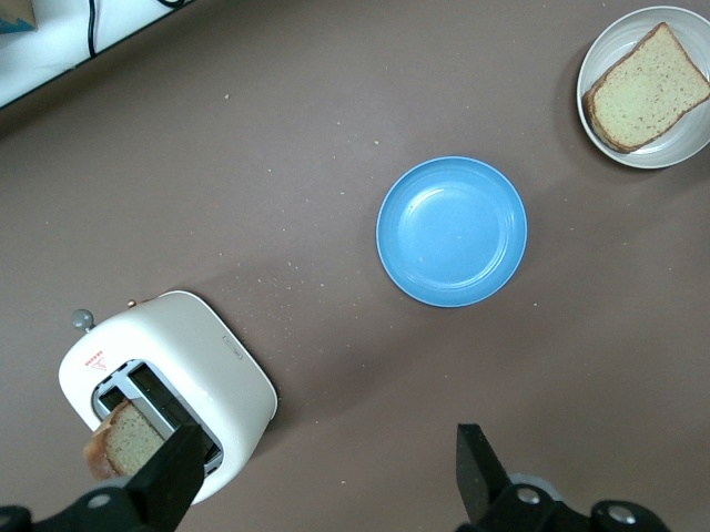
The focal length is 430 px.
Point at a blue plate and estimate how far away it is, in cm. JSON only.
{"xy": [452, 224], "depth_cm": 57.8}
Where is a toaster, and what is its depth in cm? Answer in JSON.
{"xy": [166, 355], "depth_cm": 45.1}
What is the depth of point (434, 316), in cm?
60.2
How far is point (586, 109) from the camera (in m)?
0.556
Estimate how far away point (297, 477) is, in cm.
63.3
